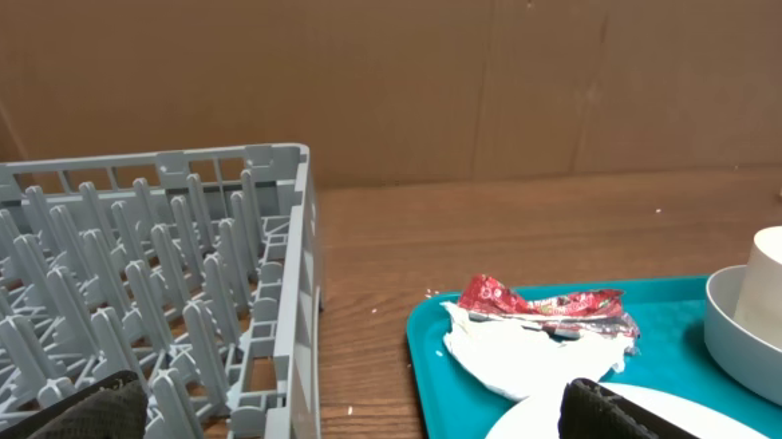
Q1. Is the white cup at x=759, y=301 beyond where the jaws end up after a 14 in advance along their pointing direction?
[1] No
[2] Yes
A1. [1] No

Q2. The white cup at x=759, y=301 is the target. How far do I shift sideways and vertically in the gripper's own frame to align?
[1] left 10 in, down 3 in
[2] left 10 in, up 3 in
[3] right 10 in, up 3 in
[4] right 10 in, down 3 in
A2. [4] right 10 in, down 3 in

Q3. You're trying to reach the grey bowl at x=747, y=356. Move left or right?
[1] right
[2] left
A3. [1] right

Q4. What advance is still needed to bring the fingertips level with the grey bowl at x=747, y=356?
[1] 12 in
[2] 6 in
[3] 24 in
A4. [2] 6 in

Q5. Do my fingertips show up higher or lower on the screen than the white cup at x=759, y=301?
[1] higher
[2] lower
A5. [2] lower

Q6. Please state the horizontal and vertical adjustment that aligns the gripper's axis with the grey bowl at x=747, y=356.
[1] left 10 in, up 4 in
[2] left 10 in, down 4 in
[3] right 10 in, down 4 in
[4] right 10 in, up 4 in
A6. [3] right 10 in, down 4 in

